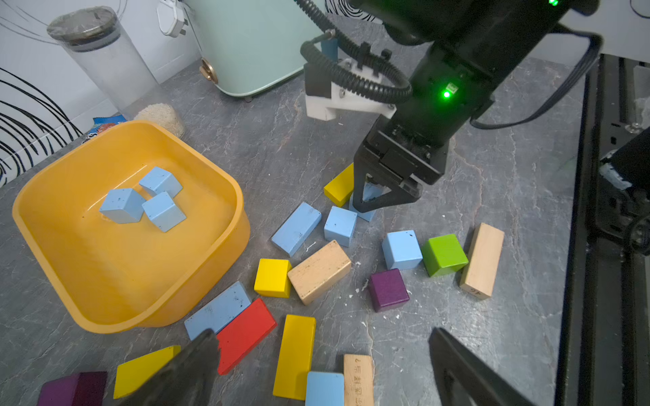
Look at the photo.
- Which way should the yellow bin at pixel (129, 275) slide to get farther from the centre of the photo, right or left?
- Left.
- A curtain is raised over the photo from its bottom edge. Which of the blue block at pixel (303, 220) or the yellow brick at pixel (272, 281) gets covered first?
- The yellow brick.
